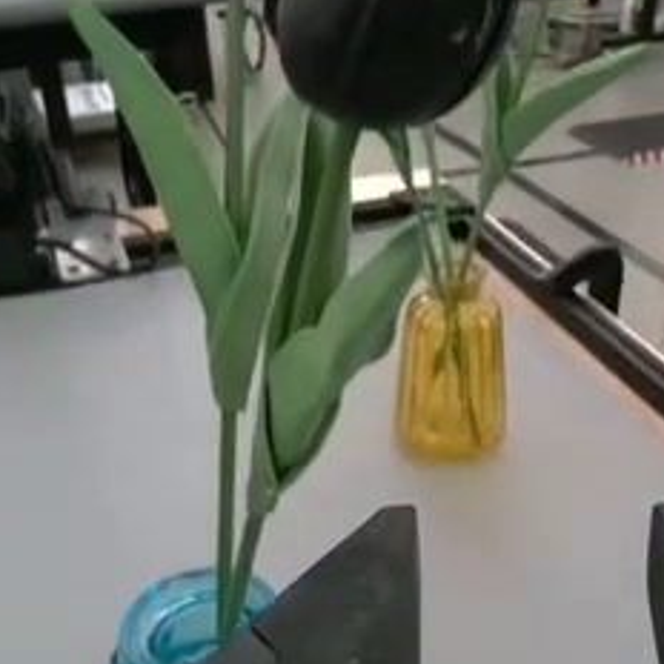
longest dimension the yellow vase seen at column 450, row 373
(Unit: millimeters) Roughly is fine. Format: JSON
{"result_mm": 94}
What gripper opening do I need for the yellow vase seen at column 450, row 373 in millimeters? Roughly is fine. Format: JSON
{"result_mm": 58}
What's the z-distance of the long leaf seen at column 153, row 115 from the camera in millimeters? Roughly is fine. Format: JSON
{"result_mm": 236}
